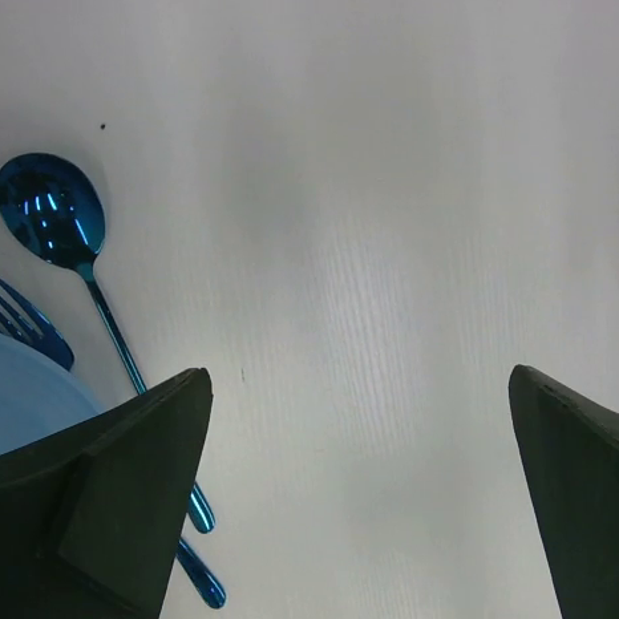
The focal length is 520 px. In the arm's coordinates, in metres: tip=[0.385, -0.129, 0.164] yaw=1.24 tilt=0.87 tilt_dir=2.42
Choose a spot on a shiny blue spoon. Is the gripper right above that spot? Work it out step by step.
Shiny blue spoon: pixel (52, 210)
Spot straight below the gripper: (250, 326)
Gap right in the image ~ -0.091 m
Gap up in the image ~ 0.058 m
Image right, in the arm's axes = (cos(yaw), sin(yaw)) = (cos(1.24), sin(1.24)) = (0.325, 0.946)
Image up, in the arm's axes = (-sin(yaw), cos(yaw)) = (-0.946, 0.325)
Move = gap right * image right + gap up * image up = -0.091 * (0.325, 0.946) + 0.058 * (-0.946, 0.325) = (-0.084, -0.067) m
Target = tip + move = (0.385, -0.129) + (-0.084, -0.067) = (0.301, -0.196) m
Length of the move = sqrt((-0.084)**2 + (-0.067)**2) = 0.107 m
Lined up (within 0.02 m)? 0.107 >= 0.02, so no
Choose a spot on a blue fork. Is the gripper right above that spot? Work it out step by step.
Blue fork: pixel (15, 318)
Spot straight below the gripper: (250, 326)
Gap right in the image ~ -0.110 m
Gap up in the image ~ 0.010 m
Image right, in the arm's axes = (cos(yaw), sin(yaw)) = (cos(1.24), sin(1.24)) = (0.325, 0.946)
Image up, in the arm's axes = (-sin(yaw), cos(yaw)) = (-0.946, 0.325)
Move = gap right * image right + gap up * image up = -0.110 * (0.325, 0.946) + 0.010 * (-0.946, 0.325) = (-0.045, -0.101) m
Target = tip + move = (0.385, -0.129) + (-0.045, -0.101) = (0.340, -0.230) m
Length of the move = sqrt((-0.045)**2 + (-0.101)**2) = 0.111 m
Lined up (within 0.02 m)? 0.111 >= 0.02, so no
